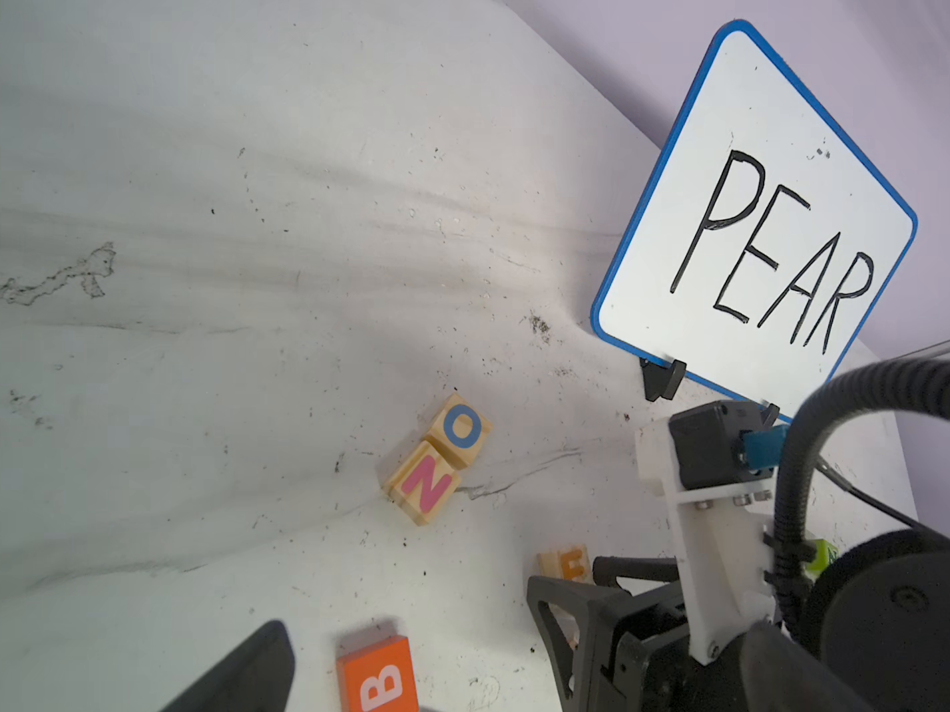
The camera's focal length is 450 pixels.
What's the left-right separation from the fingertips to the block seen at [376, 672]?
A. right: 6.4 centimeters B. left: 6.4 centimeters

B

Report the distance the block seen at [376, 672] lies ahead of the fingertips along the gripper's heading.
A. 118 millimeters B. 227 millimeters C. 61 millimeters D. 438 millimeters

C

